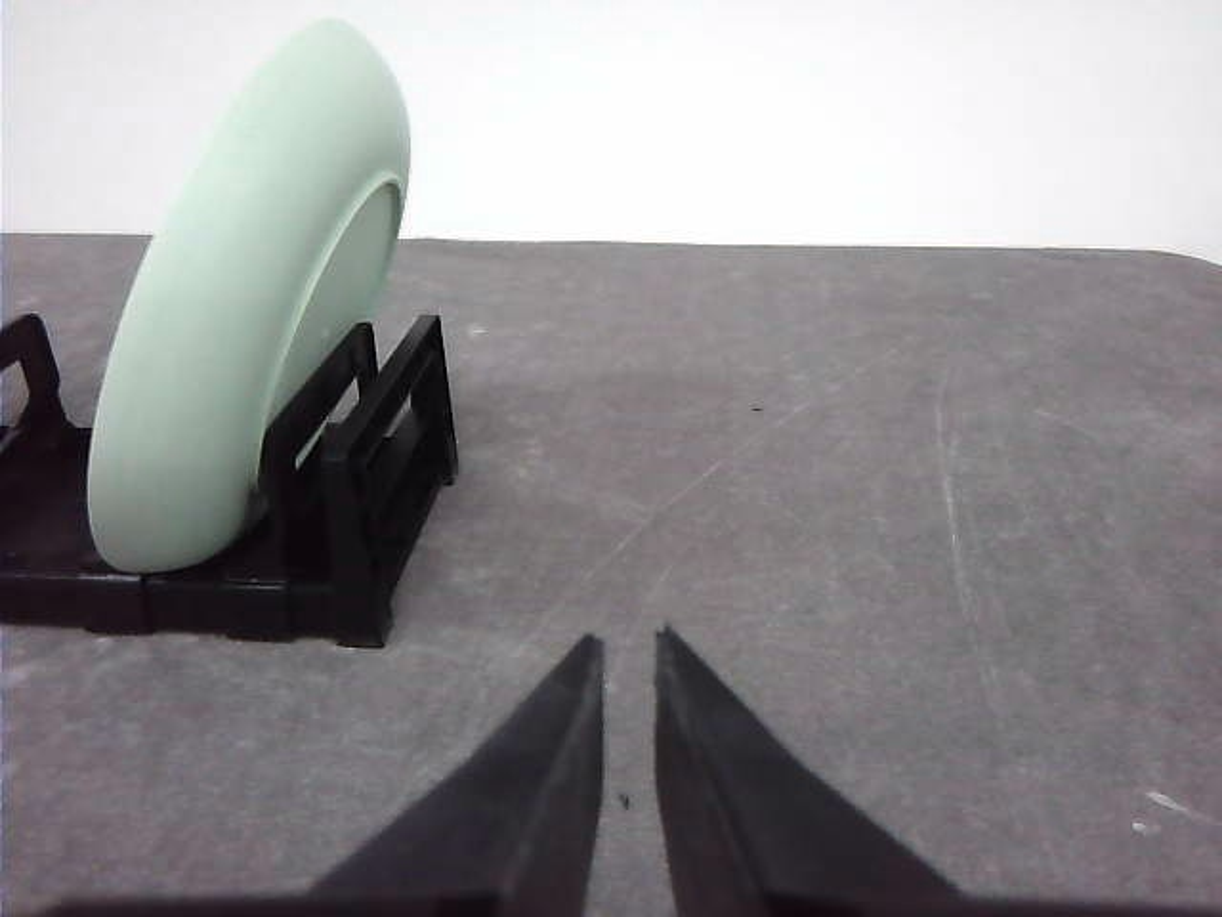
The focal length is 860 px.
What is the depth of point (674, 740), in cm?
9.8
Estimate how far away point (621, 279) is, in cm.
62.5
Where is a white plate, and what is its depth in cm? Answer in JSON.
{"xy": [270, 256], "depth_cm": 22.7}
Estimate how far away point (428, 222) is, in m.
0.70
